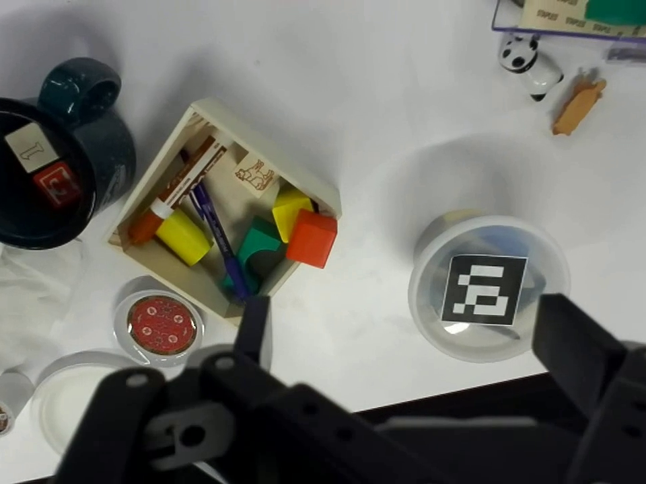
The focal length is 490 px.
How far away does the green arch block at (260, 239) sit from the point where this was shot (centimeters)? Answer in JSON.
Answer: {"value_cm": 40.7}
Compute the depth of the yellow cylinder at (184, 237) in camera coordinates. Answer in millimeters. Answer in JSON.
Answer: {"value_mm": 411}
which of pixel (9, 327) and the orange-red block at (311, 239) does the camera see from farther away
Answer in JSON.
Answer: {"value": "pixel (9, 327)"}
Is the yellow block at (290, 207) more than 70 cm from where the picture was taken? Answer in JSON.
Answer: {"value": false}
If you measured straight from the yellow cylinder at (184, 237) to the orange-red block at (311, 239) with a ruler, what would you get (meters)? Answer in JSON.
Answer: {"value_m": 0.126}
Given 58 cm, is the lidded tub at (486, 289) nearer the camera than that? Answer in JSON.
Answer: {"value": true}
